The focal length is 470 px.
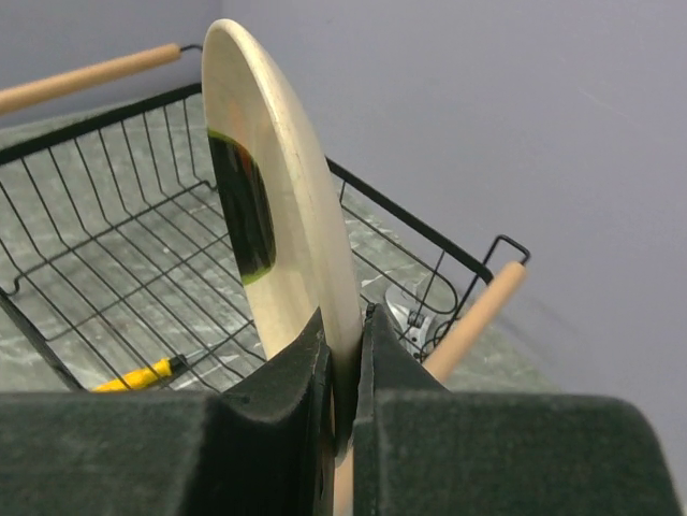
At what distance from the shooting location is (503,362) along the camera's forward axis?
0.541 meters

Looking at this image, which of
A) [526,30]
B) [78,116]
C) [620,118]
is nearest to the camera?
[620,118]

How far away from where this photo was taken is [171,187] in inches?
26.39

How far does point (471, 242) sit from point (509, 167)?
113 millimetres

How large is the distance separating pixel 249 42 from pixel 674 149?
353 mm

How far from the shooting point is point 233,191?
21.7 centimetres

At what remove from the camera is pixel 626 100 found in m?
0.355

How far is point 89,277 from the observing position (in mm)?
557

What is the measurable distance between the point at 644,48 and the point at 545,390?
14.31 inches

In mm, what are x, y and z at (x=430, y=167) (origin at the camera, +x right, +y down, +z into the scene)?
(107, -111, 563)

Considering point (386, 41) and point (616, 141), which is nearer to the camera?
point (616, 141)

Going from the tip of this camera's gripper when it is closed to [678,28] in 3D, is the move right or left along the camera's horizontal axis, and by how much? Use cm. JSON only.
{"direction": "right", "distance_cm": 23.1}

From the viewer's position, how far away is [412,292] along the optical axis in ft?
1.939

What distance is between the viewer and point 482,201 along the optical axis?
517 mm

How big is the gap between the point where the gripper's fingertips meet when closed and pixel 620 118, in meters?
0.335

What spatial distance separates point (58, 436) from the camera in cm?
3.4

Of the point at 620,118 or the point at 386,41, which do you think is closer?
the point at 620,118

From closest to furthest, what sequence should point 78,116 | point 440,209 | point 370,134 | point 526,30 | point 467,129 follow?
point 526,30 → point 467,129 → point 440,209 → point 370,134 → point 78,116

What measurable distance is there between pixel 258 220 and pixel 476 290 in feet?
1.385

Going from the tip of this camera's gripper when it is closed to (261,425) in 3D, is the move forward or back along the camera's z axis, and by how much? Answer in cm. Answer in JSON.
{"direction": "back", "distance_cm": 10.7}

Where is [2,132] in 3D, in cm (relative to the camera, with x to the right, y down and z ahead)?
(-50.0, -18.4, 70.8)

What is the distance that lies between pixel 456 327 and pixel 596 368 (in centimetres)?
24.8

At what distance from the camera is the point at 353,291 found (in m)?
0.105

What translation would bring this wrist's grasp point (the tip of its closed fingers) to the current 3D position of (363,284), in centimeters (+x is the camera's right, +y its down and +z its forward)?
(2.3, 1.5, 44.5)

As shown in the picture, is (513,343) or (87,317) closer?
(87,317)

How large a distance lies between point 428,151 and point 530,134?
5.59 inches

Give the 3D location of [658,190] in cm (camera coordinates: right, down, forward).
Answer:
(25.5, -5.4, 36.0)
